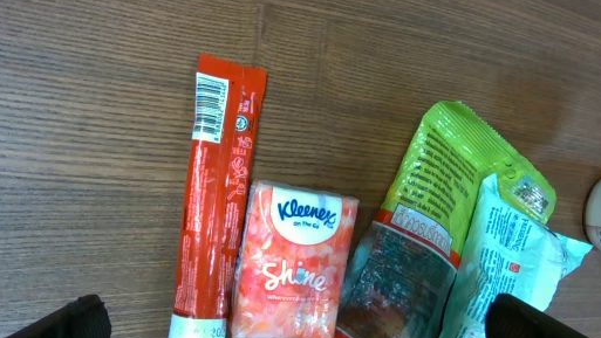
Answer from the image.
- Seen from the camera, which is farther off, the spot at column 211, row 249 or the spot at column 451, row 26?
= spot at column 451, row 26
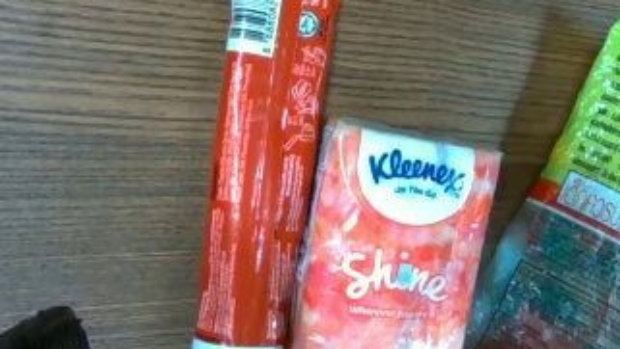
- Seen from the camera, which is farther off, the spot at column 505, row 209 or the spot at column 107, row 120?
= spot at column 505, row 209
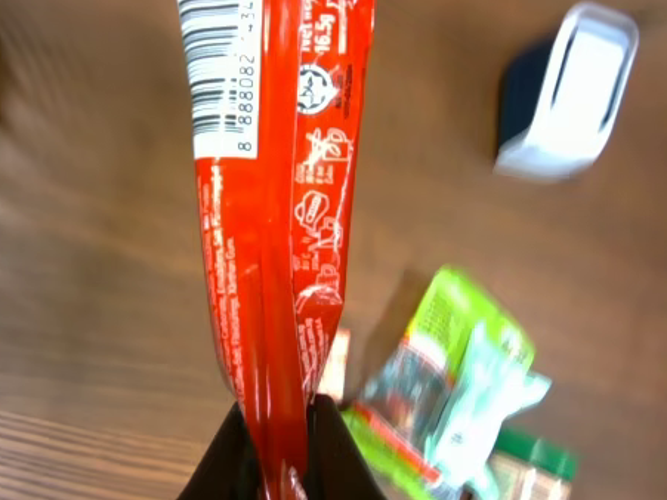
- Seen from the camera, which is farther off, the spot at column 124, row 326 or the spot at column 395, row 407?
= spot at column 395, row 407
